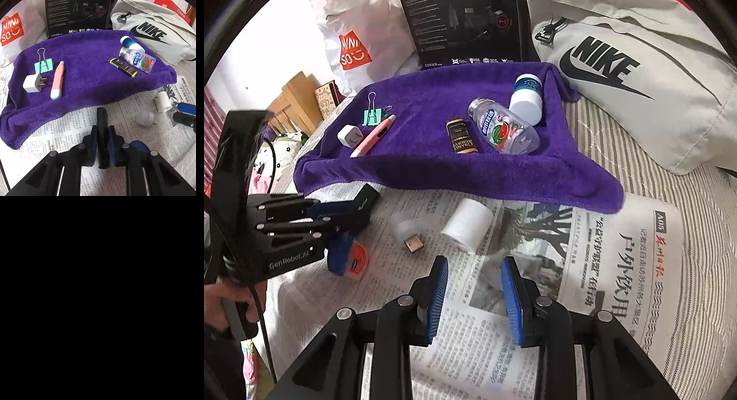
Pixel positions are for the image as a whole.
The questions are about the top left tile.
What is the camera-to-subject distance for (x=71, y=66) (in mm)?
174

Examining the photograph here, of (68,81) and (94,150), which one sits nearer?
(94,150)

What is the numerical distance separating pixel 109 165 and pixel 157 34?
356mm

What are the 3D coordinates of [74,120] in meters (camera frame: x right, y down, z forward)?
(-0.034, 0.032, 0.128)

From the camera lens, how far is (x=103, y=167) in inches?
3.62

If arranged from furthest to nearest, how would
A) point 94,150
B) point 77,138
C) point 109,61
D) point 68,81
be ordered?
point 109,61
point 68,81
point 77,138
point 94,150

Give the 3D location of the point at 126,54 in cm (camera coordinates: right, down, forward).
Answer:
(6.0, -9.6, 17.6)

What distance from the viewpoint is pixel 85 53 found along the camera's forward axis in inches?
7.91

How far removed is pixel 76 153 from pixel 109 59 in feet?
0.583

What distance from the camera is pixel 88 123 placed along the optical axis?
128 millimetres

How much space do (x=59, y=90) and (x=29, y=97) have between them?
0.067 m

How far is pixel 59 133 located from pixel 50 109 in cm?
4.0

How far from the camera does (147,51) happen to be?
0.198 m

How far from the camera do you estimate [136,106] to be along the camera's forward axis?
0.480 ft

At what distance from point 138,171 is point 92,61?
0.195 m

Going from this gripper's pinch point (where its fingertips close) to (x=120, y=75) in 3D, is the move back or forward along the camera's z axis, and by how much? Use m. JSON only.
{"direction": "forward", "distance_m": 0.045}

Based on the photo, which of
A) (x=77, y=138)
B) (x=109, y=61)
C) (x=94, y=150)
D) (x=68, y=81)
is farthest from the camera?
(x=109, y=61)

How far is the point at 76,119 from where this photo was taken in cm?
12.9

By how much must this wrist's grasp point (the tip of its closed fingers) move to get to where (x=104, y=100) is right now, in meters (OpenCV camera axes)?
(0.003, -0.040, 0.005)

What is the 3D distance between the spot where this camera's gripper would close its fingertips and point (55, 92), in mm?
90

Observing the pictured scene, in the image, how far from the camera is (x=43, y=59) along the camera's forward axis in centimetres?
18.8

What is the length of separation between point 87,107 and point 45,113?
6.1cm

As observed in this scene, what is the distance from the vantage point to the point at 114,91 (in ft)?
0.406

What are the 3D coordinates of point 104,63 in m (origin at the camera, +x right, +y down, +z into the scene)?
(0.013, -0.072, 0.185)

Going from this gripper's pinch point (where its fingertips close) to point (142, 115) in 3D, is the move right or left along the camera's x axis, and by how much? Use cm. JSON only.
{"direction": "right", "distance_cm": 5.6}

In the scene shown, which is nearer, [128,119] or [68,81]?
[128,119]

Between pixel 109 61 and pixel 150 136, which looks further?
pixel 109 61
